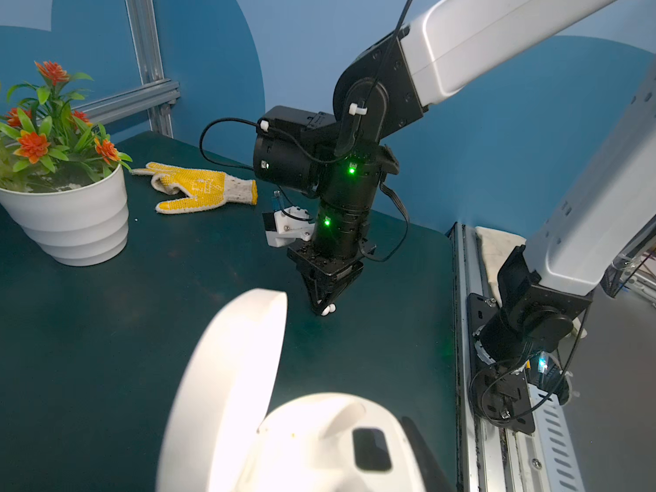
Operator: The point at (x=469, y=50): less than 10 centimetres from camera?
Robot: no
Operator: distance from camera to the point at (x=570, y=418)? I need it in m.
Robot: 0.369 metres
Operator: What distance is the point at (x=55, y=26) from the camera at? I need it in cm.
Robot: 47.8 centimetres
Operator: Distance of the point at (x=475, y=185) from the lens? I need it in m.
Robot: 0.609 metres
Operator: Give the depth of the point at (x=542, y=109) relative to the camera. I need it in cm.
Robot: 51.6 centimetres
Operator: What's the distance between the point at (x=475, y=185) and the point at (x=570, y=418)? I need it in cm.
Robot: 39.7 centimetres
